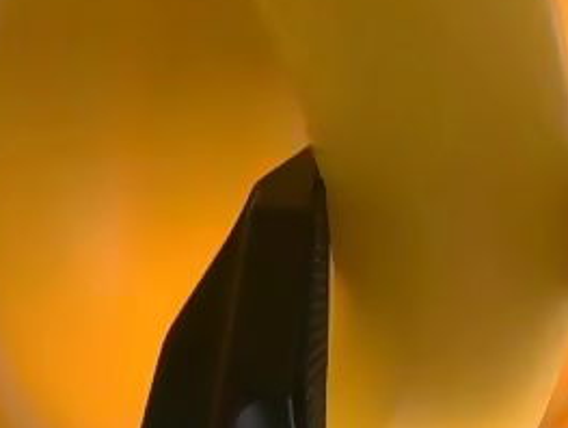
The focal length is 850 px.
Prompt: Tell me how far into the scene the spot at <398, 16> sits, measured from the camera. (Unit: meters) Round it. Answer in JSON.
Response: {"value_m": 0.09}

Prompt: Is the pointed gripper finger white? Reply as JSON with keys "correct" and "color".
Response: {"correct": false, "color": "black"}

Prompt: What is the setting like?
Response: It is a blurry close-up filled with smooth orange and yellow surfaces, so the wider setting can't be seen.

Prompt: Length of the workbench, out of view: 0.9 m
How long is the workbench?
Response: 0.9 m

Prompt: Tell me the distance from the camera to the surface at <327, 245>. (Unit: meters) Round it. Answer in JSON.
Response: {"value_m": 0.11}

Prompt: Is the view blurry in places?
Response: Yes, it is.

